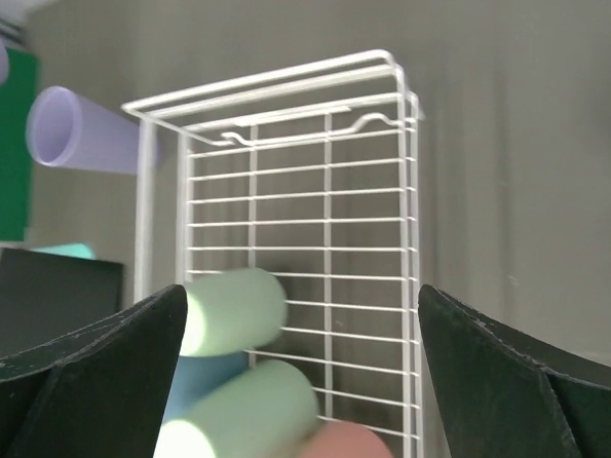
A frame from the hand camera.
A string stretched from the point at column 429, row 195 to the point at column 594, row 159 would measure 134 millimetres.
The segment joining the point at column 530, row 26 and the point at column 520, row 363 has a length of 375 millimetres.
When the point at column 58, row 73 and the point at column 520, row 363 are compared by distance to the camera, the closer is the point at column 520, row 363.
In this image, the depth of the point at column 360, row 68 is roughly 423 millimetres.
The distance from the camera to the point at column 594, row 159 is 323 millimetres.
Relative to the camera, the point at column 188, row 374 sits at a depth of 345 millimetres.
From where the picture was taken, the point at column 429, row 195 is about 381 millimetres away.
